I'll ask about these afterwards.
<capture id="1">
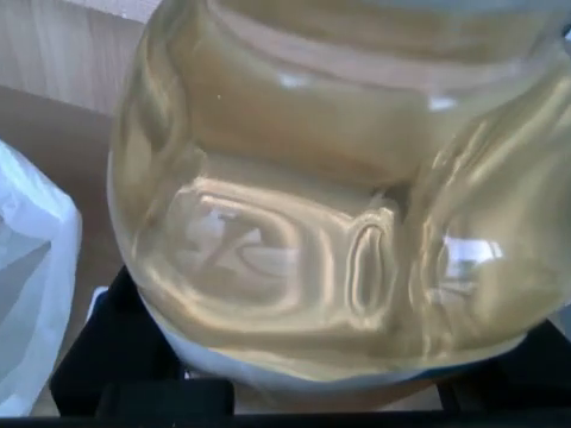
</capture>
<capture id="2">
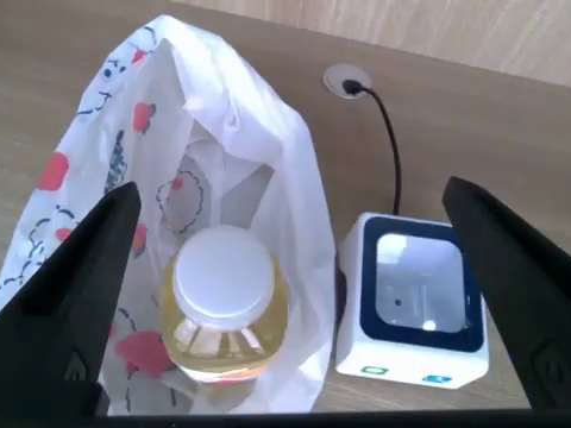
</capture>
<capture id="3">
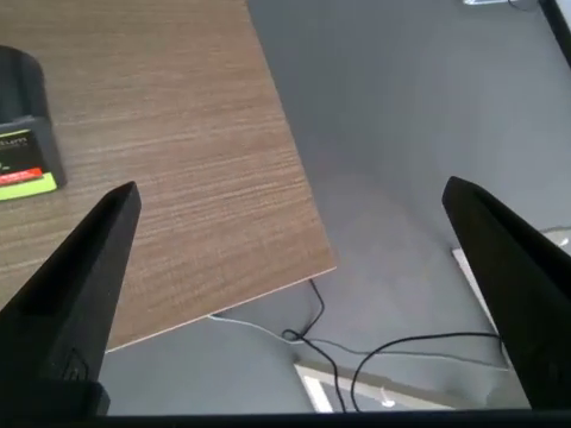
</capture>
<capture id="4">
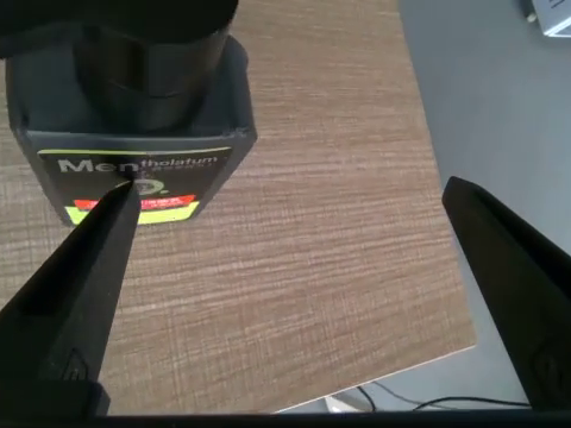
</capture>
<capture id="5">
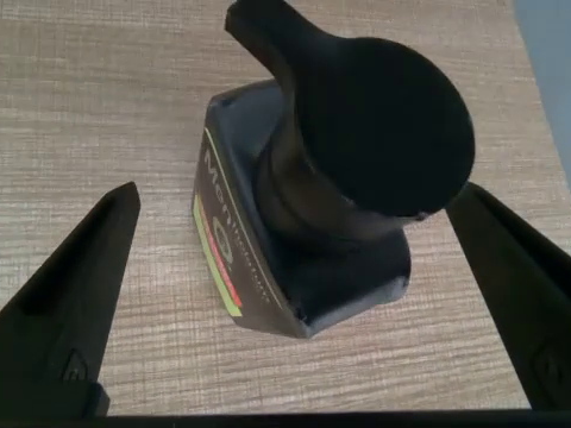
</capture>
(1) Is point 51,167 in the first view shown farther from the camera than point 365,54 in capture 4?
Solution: Yes.
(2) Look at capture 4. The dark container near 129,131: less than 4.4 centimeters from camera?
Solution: No.
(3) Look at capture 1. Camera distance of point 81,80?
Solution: 51.9 centimeters.
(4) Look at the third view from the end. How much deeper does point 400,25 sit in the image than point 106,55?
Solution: 133.5 centimeters.
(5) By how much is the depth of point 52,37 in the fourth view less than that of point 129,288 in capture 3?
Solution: 18.1 centimeters.
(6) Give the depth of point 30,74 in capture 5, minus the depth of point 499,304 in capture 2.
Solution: 8.3 centimeters.
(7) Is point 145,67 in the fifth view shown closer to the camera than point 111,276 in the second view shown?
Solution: No.
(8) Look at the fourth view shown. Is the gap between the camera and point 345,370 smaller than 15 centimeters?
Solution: No.
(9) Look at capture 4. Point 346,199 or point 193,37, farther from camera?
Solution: Point 346,199.
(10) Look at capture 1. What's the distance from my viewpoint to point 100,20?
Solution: 45.9 centimeters.
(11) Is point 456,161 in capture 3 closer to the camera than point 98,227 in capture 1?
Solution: No.
